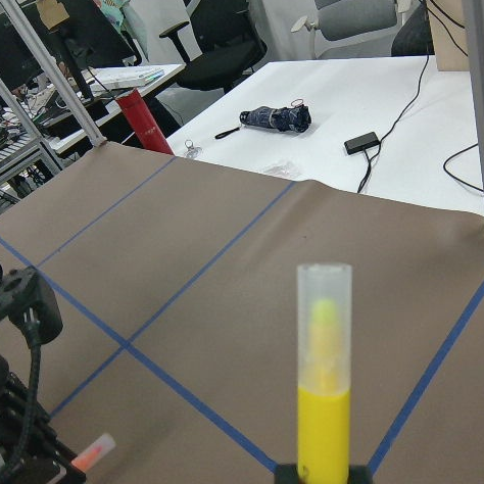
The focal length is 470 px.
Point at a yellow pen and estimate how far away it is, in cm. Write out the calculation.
Location: (324, 284)
Edge pixels: (299, 373), (350, 373)
Size in the image = 350 - 299 = 51 px
Actual size ≈ 1.5 cm
Distance = focal length · actual size / size in the image = 470 · 1.5 / 51 = 13.8 cm
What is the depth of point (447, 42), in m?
1.144
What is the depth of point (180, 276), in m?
0.765
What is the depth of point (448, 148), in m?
0.949
